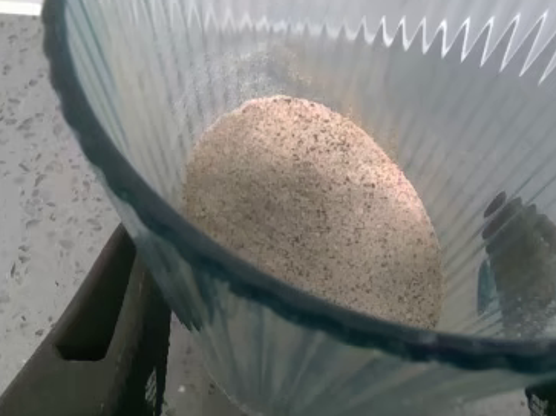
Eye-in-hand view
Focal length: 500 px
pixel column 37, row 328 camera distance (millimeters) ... 165
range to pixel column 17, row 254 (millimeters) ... 177
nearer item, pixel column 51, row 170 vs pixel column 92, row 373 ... pixel column 92, row 373
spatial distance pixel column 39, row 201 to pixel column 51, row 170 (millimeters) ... 14
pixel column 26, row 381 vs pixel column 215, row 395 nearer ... pixel column 26, row 381
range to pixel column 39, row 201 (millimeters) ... 190
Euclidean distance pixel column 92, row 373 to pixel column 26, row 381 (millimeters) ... 9
